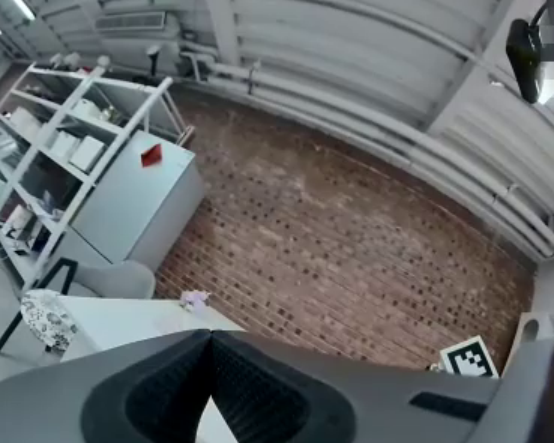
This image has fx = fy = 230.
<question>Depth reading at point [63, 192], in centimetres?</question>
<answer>171 cm</answer>
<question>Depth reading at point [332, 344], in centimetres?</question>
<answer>162 cm</answer>
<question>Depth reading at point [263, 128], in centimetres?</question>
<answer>214 cm</answer>
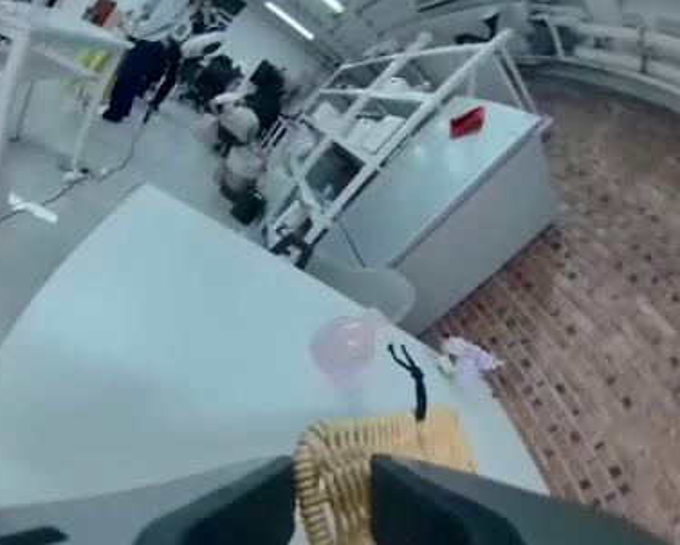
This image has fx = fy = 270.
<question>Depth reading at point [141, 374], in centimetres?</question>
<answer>17 cm</answer>
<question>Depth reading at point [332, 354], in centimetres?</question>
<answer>32 cm</answer>
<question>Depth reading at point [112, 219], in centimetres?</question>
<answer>26 cm</answer>
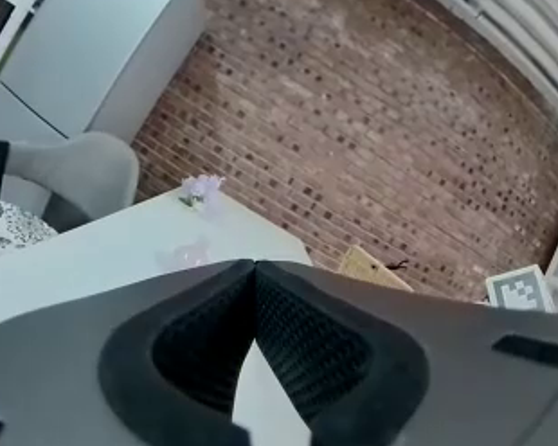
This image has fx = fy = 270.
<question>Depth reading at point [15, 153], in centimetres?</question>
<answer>62 cm</answer>
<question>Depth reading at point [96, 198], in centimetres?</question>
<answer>80 cm</answer>
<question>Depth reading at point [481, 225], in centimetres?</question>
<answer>180 cm</answer>
